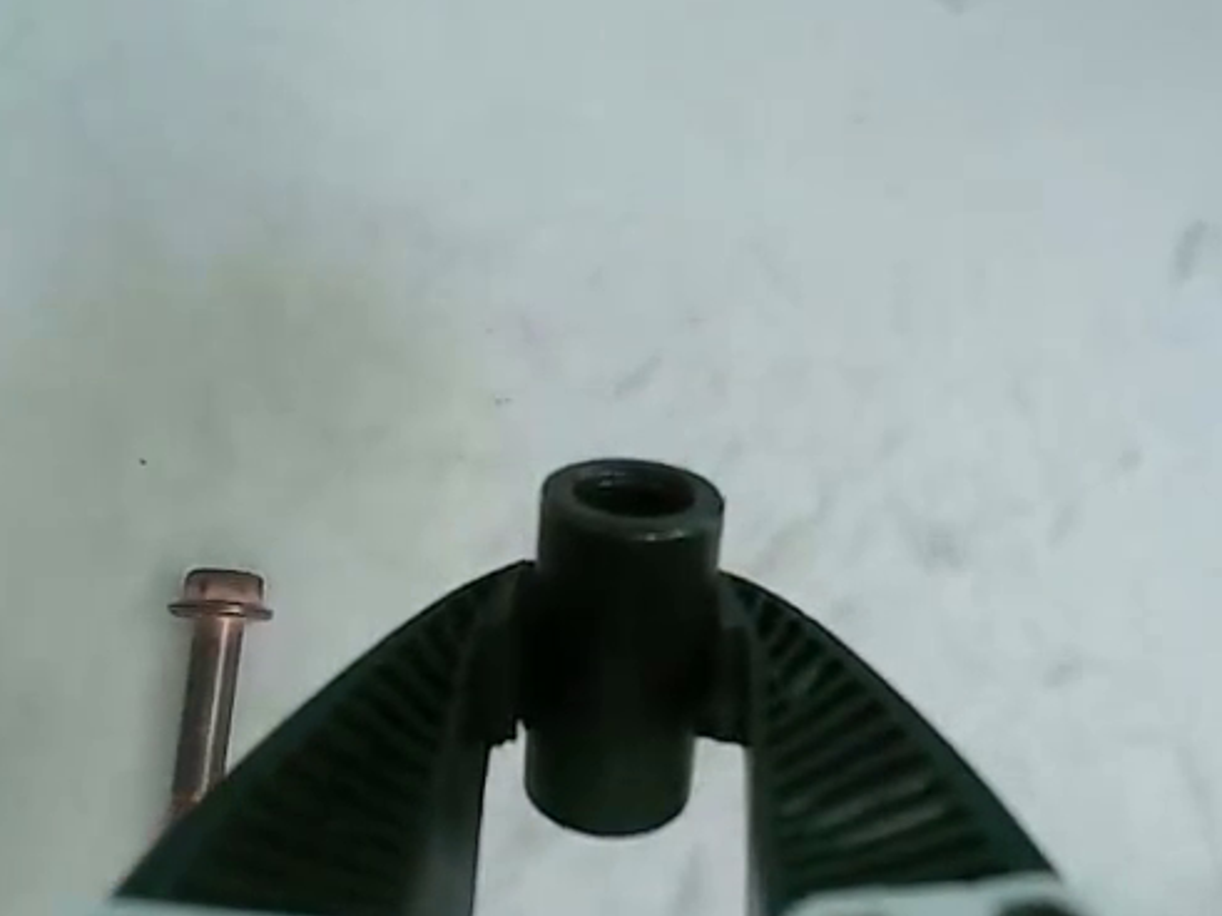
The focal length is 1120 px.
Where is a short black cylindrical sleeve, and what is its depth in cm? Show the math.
Position in the image: (625, 655)
Edge pixels: (623, 459), (623, 835)
Span in the image = 835 − 459 = 376 px
Actual span ≈ 4.4 cm
Depth = focal length × actual span / span in the image = 1120 × 4.4 / 376 = 13.1 cm
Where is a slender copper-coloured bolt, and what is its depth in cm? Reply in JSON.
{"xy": [217, 680], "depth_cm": 23.2}
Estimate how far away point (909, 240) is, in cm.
31.5
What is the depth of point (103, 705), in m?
0.234
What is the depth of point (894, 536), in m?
0.284
